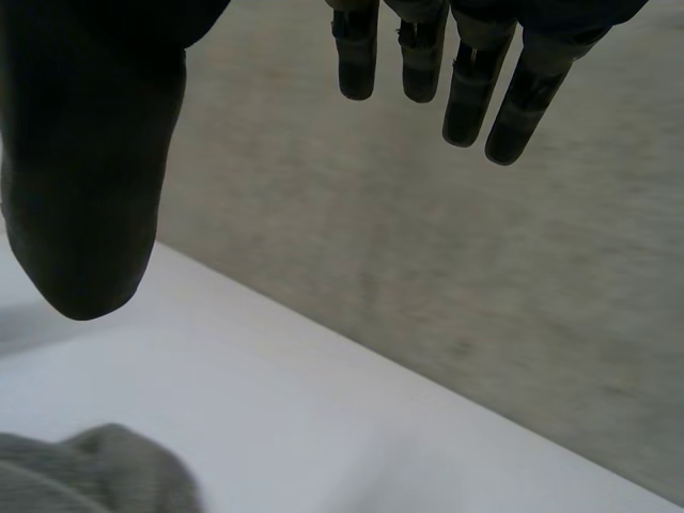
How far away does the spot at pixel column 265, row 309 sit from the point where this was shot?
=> 75.4 cm
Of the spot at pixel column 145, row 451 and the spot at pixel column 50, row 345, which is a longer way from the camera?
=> the spot at pixel column 50, row 345
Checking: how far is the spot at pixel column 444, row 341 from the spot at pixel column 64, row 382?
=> 51.9 cm
